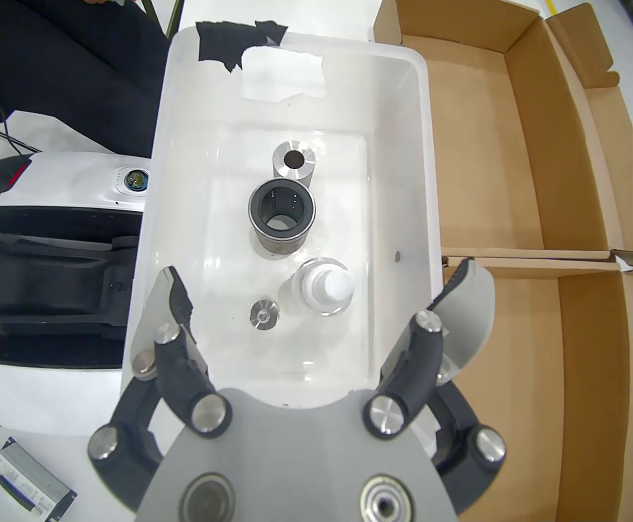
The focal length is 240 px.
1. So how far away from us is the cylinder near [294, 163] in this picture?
0.212 meters
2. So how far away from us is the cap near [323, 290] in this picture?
0.108 meters
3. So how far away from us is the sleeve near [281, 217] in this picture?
0.248 meters
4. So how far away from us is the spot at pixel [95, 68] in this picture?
0.405 meters
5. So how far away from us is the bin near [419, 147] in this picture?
0.175 meters
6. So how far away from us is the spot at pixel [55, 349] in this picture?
0.441 meters
